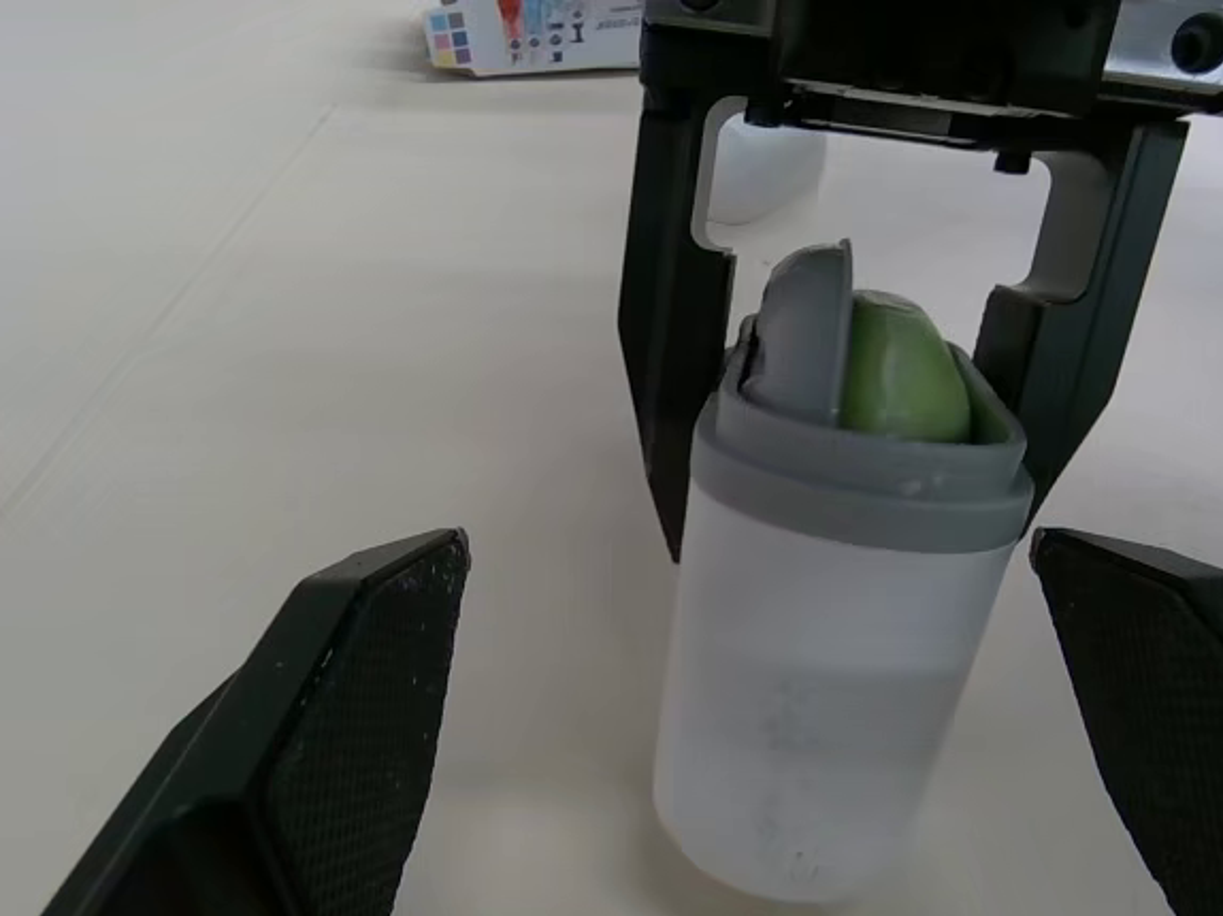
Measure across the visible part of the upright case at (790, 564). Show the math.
True size ≈ 4.1 cm
Endpoints: (685, 525), (980, 636)
Size in the image = √((980 − 685)² + (636 − 525)²) = 315 px
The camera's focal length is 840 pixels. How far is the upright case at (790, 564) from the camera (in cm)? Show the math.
Depth = focal length × true size / size in the image = 840 × 4.1 / 315 = 10.9 cm
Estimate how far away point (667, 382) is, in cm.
12.3
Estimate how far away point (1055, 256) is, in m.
0.121
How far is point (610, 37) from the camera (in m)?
0.359
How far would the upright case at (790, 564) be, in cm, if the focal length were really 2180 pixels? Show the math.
Depth = focal length × true size / size in the image = 2180 × 4.1 / 315 = 28.4 cm
